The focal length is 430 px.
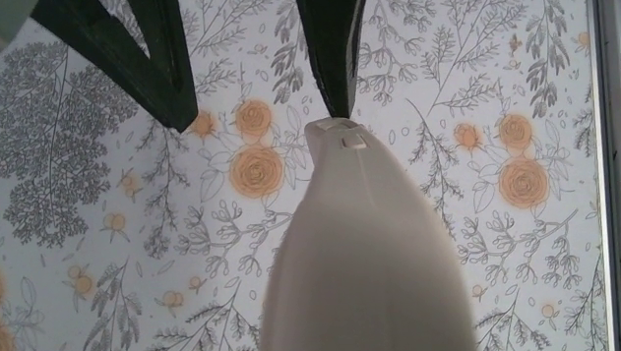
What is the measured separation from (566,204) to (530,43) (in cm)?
13.2

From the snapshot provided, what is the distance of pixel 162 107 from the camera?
0.519 ft

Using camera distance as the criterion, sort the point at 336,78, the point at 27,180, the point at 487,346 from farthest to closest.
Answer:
the point at 27,180
the point at 487,346
the point at 336,78

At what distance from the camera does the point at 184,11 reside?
13.32 inches

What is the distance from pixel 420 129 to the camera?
1.056 ft

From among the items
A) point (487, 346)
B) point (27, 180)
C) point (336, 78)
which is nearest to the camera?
point (336, 78)

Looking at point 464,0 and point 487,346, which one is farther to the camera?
point 464,0

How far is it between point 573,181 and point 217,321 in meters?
0.285

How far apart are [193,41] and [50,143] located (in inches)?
5.02

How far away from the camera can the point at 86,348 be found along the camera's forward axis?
0.306 meters

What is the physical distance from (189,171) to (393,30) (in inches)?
7.54

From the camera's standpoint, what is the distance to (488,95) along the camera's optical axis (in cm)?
32.4

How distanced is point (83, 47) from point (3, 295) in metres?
0.258

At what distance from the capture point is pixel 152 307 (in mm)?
309

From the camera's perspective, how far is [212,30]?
336 mm

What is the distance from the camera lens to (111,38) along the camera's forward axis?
136mm

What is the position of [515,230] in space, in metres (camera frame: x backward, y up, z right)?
(-0.310, -0.042, 0.155)

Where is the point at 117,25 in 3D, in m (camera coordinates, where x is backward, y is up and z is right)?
(-0.138, 0.048, -0.061)

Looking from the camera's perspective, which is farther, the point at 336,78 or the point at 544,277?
the point at 544,277

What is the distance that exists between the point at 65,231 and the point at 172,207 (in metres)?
0.076

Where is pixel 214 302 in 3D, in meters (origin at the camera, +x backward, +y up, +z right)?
(-0.308, -0.089, -0.067)

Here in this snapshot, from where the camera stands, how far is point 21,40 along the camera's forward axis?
33.7 centimetres

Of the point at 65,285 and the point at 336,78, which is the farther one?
the point at 65,285
